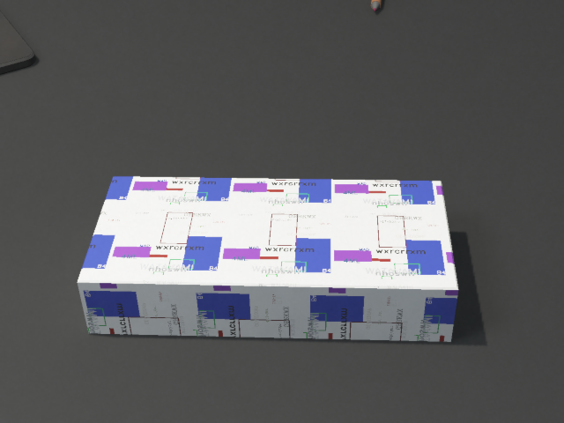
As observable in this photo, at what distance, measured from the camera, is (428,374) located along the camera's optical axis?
1.342ft

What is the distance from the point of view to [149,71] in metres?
0.640

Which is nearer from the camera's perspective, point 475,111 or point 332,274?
point 332,274

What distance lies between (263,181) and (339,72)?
0.192 m

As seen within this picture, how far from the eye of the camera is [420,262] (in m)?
0.417

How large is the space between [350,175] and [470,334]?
0.470 ft

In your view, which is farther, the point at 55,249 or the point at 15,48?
the point at 15,48

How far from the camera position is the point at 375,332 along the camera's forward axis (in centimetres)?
42.2

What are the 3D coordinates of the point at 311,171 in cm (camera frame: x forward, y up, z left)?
(53.8, 2.5, -1.8)

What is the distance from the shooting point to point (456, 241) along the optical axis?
1.588 feet

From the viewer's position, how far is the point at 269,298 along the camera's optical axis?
41.1 cm

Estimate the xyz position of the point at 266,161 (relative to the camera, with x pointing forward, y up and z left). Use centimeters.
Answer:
(54.7, 3.1, 1.0)

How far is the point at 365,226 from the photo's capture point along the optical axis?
43.9 cm

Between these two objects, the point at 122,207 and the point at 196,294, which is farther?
the point at 122,207

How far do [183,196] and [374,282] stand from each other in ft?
0.384

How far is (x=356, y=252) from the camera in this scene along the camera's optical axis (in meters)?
0.423

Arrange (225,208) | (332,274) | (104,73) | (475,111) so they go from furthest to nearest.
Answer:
(104,73) → (475,111) → (225,208) → (332,274)

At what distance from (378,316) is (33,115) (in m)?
0.304

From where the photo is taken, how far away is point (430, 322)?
0.416m

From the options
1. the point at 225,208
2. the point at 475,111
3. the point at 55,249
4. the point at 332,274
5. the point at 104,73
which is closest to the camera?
the point at 332,274

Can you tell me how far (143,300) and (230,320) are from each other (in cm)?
4.3

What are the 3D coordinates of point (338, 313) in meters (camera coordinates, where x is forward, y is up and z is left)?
(0.415, -0.049, -0.027)

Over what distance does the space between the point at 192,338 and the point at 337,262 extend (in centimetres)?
8.1
